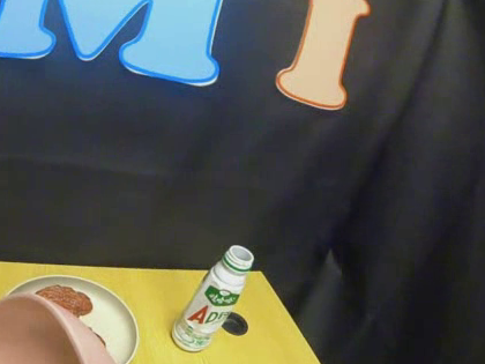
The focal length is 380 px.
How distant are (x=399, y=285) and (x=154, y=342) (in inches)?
23.50

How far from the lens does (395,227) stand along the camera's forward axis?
0.847 meters

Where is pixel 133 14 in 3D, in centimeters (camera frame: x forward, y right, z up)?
(47.8, -13.1, 28.1)

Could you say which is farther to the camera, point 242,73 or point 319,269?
point 319,269

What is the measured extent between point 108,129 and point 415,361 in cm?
84.3

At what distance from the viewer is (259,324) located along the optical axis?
64.2cm

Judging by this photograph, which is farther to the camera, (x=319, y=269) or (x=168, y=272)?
(x=319, y=269)

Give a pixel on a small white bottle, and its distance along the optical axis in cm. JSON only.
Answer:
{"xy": [212, 299], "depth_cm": 47.0}

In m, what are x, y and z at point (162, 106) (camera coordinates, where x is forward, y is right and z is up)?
(0.565, -0.116, 0.134)

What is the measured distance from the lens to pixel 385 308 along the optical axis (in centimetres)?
82.7

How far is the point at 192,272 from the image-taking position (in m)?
0.724

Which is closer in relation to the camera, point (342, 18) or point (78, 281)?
point (78, 281)

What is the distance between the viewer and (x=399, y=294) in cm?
80.7

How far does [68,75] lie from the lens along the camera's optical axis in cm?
48.0

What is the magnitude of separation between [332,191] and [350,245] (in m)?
0.188

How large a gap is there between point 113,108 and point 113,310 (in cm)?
35.1

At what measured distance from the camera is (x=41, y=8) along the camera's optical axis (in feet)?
1.369

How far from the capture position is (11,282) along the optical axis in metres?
0.486
